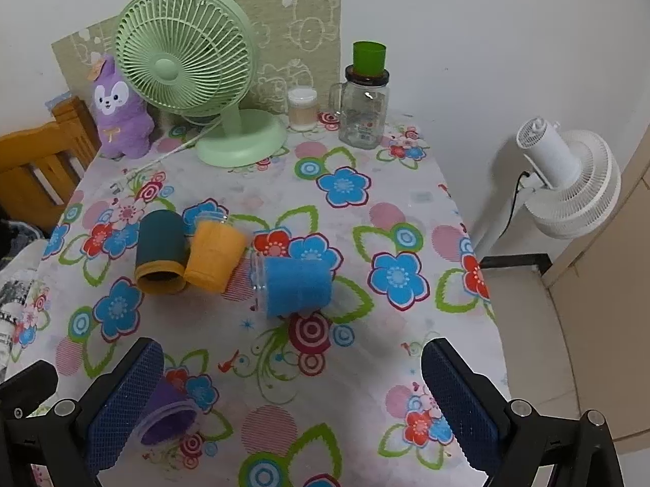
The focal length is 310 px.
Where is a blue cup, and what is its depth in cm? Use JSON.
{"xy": [287, 286], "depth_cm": 31.7}
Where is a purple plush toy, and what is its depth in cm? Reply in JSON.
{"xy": [123, 122], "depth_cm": 50.6}
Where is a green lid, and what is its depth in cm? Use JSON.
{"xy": [368, 53], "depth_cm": 39.3}
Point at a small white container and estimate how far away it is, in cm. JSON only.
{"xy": [300, 96], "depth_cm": 52.0}
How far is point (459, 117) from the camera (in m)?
0.606
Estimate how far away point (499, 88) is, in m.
0.525
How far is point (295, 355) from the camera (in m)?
0.334
